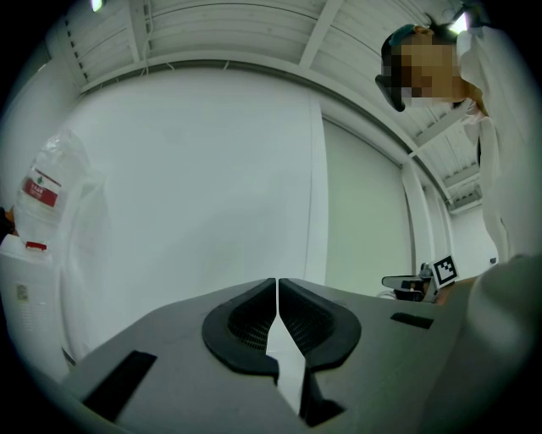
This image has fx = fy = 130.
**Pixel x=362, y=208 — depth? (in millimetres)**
847

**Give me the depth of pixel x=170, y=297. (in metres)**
0.311

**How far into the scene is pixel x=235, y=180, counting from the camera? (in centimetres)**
48.5

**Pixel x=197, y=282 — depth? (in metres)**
0.351

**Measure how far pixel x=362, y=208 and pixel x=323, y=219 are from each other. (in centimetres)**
55.0

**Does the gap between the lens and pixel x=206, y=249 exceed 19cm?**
Yes.

